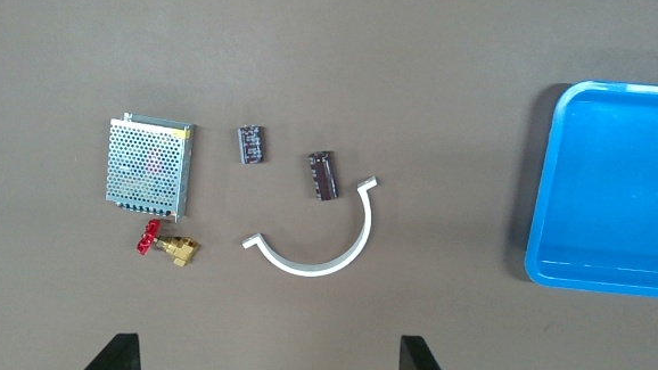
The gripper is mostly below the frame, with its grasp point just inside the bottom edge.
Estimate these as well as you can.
Prompt: Does the TCP fall short of the white curved clip after 7 inches along its heading? (yes/no)
Response: Yes.

Prompt: How far across, left or right, is the white curved clip from the jaws?
Response: 0.9 inches to the right.

